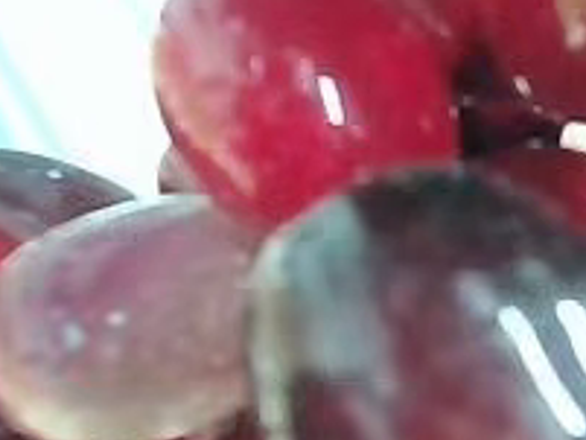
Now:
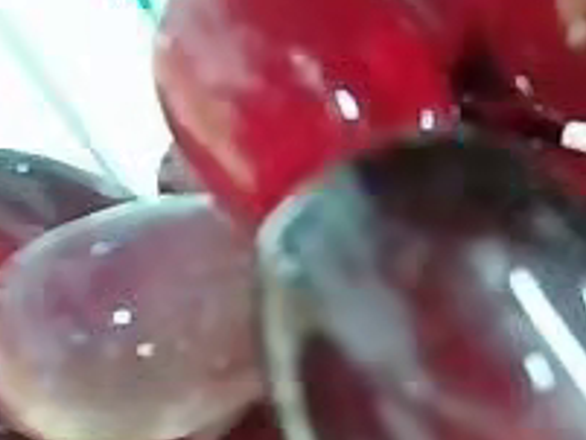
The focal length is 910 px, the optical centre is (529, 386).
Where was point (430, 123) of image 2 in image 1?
on the gripper
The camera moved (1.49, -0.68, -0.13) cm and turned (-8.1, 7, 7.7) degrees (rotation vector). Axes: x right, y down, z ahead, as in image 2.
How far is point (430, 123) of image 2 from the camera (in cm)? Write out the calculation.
In image 1: it moves with the camera, so can't triangulate
Depth by eye ≈ 7.5 cm
